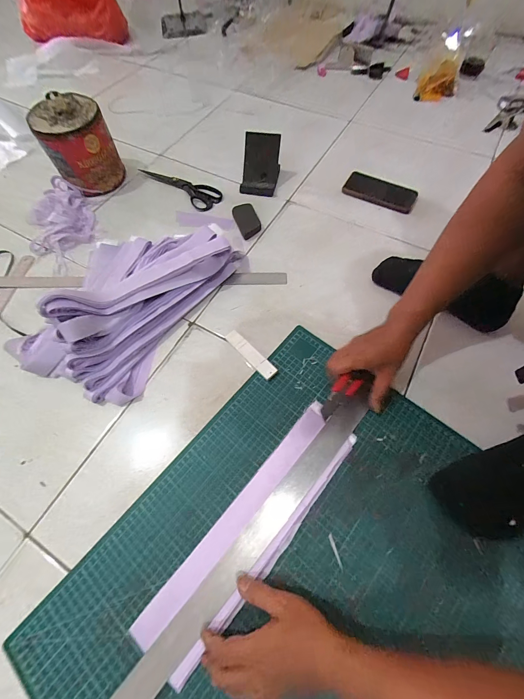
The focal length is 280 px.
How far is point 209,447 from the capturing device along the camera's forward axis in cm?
44.5

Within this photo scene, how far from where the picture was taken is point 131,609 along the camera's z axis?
361mm

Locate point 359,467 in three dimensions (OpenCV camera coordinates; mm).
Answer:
(147, 177, 429)

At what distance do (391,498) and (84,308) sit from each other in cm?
56.1

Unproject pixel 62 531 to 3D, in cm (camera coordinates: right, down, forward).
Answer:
(-28.2, 25.7, 40.2)

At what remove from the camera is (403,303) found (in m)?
0.41

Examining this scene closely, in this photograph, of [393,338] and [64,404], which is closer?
[393,338]

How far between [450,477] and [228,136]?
1.03 metres

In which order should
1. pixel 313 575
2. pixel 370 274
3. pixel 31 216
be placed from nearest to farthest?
pixel 313 575 → pixel 370 274 → pixel 31 216

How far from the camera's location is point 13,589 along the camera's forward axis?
37.2cm

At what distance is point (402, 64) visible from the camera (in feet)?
3.15

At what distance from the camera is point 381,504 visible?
1.336ft

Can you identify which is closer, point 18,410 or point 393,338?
point 393,338

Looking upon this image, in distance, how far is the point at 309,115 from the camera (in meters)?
0.83

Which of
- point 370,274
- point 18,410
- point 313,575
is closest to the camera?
point 313,575

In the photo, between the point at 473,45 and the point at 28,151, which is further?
the point at 473,45

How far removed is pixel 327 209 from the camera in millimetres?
688

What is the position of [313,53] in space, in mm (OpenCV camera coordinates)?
(225, -1294, 1244)

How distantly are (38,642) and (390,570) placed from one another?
448mm

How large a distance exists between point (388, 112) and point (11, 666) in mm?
1379

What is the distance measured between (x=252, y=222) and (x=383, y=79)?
0.78 m

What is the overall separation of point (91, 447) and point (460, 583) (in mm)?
552

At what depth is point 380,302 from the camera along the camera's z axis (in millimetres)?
548
